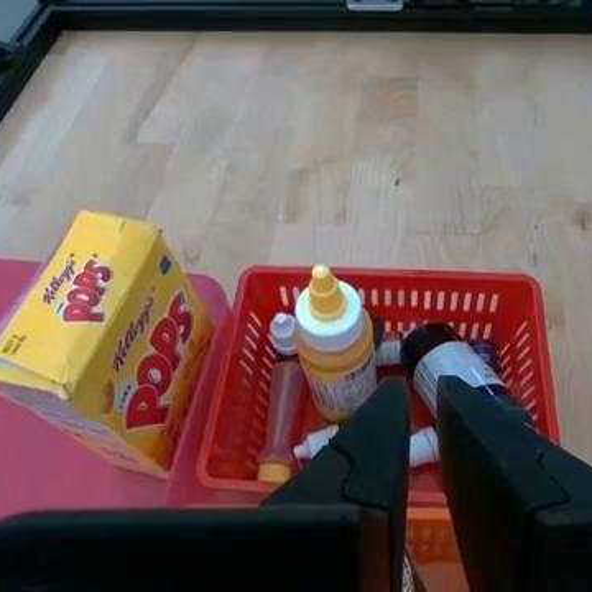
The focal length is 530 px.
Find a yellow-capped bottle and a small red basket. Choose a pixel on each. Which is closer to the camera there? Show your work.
Yellow-capped bottle: pixel (336, 329), depth ≈ 20.9 cm
Small red basket: pixel (489, 303), depth ≈ 28.0 cm
Compare the depths: 20.9 < 28.0
Answer: yellow-capped bottle
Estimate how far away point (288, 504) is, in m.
0.058
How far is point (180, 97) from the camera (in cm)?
44.4
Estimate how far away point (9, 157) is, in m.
0.414
